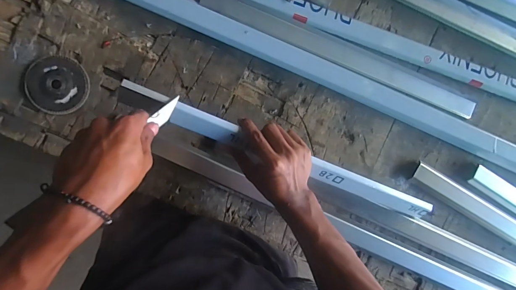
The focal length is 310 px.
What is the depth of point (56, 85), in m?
0.51
